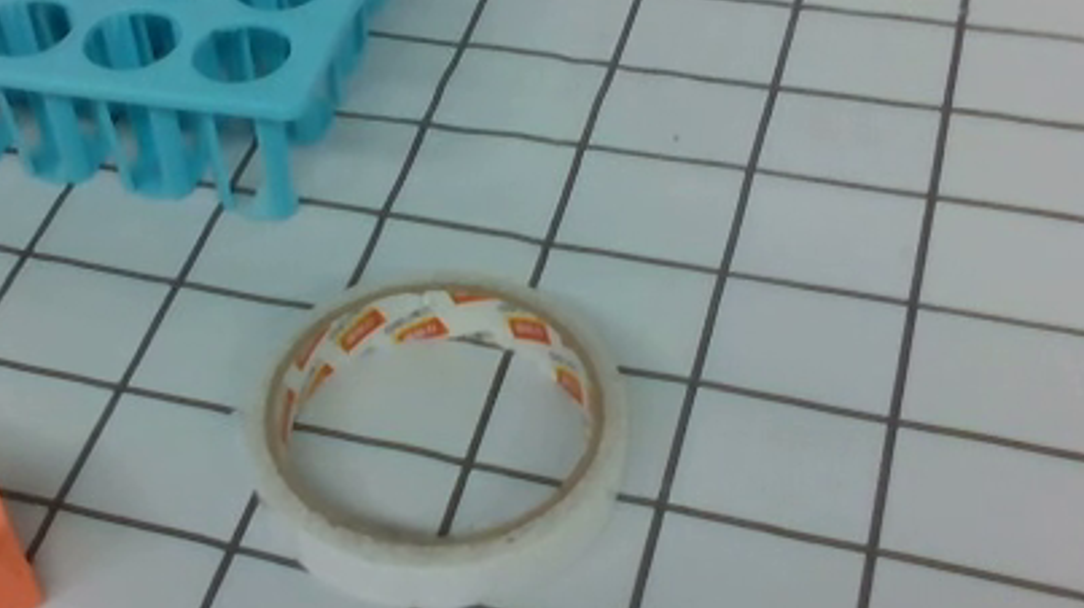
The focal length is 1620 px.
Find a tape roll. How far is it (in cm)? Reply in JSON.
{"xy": [380, 563], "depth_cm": 37.4}
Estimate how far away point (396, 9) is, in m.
0.533
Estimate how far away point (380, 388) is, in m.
0.430
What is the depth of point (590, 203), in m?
0.468
